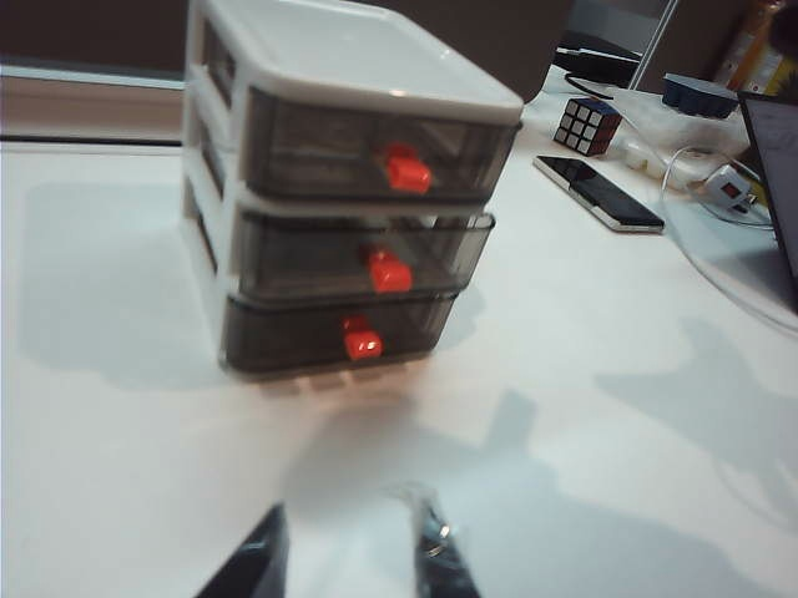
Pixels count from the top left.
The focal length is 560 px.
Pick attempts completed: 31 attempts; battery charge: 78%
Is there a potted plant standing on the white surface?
No, there is no potted plant on the white surface.
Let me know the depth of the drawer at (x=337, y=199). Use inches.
9.9 inches
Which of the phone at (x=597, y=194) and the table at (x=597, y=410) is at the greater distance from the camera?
the phone
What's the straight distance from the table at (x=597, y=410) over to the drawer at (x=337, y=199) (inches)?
8.5 inches
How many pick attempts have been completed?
31 pick attempts have been completed.
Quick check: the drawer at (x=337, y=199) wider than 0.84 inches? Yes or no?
yes
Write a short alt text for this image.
A small plastic drawer unit with red knobs sits on a white table, with a phone and a puzzle cube behind it.
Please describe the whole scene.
A white drawer unit with three dark see-through drawers and red knobs stands on a white table. Behind it to the right are a phone, a puzzle cube, a white cable and some other items. The tips of a gripper show at the bottom edge, and shadows fall across the table.
